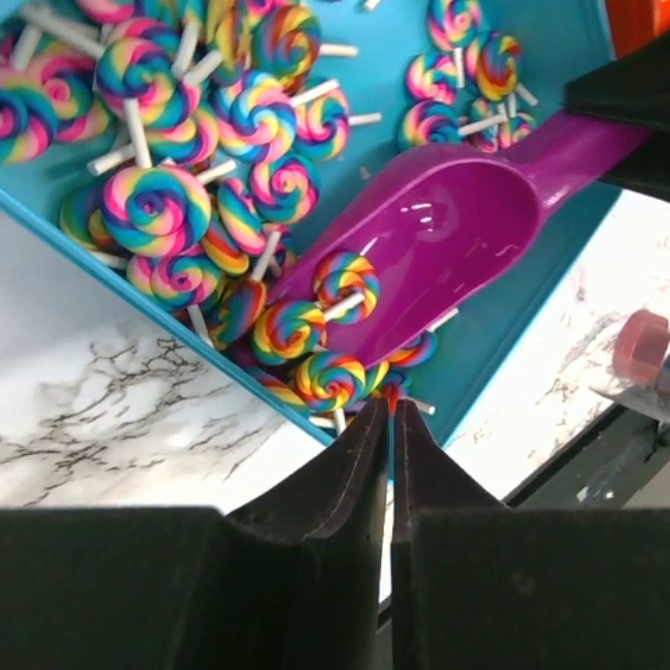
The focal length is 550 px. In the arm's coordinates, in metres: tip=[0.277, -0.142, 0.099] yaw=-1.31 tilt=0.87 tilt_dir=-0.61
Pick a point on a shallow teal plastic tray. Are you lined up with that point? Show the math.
Shallow teal plastic tray: pixel (563, 35)
Spot straight below the gripper: (290, 356)
Gap right in the picture ≈ 0.129 m
Gap up in the picture ≈ 0.108 m
Picture right, in the arm's axes = (cos(yaw), sin(yaw)) = (cos(-1.31), sin(-1.31)) = (0.258, -0.966)
Picture up, in the arm's axes = (-sin(yaw), cos(yaw)) = (0.966, 0.258)
Move = gap right × picture right + gap up × picture up = 0.129 × (0.258, -0.966) + 0.108 × (0.966, 0.258) = (0.138, -0.097) m
Goal = tip + move = (0.277, -0.142) + (0.138, -0.097) = (0.415, -0.239) m
Length of the move = √(0.138² + (-0.097)²) = 0.169 m
Lined up (within 0.02 m)? 0.169 ≥ 0.02, so no
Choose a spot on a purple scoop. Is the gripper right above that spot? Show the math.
Purple scoop: pixel (447, 217)
Spot straight below the gripper: (290, 356)
Gap right in the picture ≈ 0.069 m
Gap up in the picture ≈ 0.041 m
Picture right, in the arm's axes = (cos(yaw), sin(yaw)) = (cos(-1.31), sin(-1.31)) = (0.258, -0.966)
Picture up, in the arm's axes = (-sin(yaw), cos(yaw)) = (0.966, 0.258)
Move = gap right × picture right + gap up × picture up = 0.069 × (0.258, -0.966) + 0.041 × (0.966, 0.258) = (0.057, -0.056) m
Goal = tip + move = (0.277, -0.142) + (0.057, -0.056) = (0.334, -0.198) m
Length of the move = √(0.057² + (-0.056)²) = 0.080 m
Lined up (within 0.02 m)? 0.080 ≥ 0.02, so no
